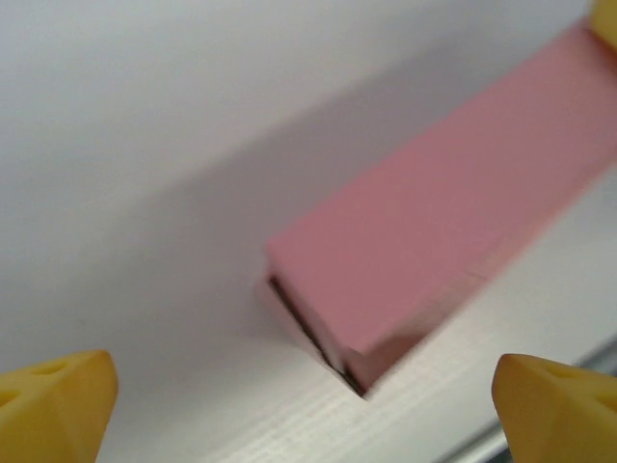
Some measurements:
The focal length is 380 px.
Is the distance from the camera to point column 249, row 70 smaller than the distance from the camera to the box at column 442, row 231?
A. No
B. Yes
A
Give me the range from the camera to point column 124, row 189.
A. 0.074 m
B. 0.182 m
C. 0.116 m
B
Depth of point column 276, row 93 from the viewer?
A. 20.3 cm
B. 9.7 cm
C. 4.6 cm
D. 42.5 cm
A
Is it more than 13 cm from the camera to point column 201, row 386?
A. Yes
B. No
A
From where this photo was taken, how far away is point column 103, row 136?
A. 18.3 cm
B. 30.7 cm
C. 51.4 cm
A
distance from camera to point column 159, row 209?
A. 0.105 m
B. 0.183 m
B
